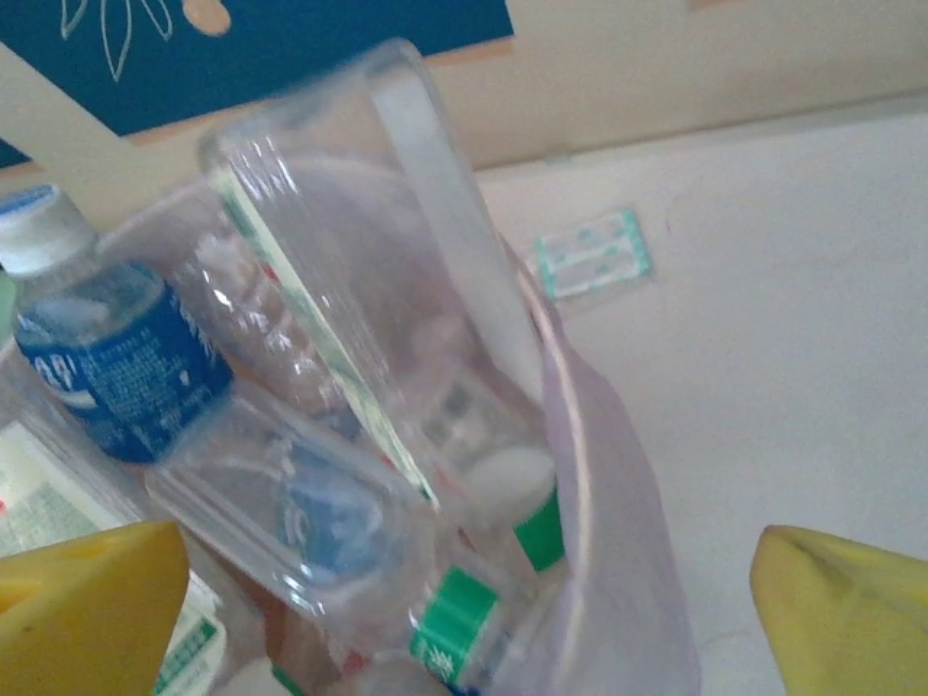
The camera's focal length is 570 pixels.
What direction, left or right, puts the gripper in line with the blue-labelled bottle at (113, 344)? Left, no doubt.
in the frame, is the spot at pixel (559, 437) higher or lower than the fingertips In the frame, the spot at pixel (559, 437) appears higher than the fingertips.
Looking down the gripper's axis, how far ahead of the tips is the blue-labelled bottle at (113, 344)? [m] 0.118 metres from the fingertips.
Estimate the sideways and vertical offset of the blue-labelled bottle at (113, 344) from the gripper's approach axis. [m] Go 0.132 metres left and 0.021 metres down.
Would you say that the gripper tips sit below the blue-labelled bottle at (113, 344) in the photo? Yes.
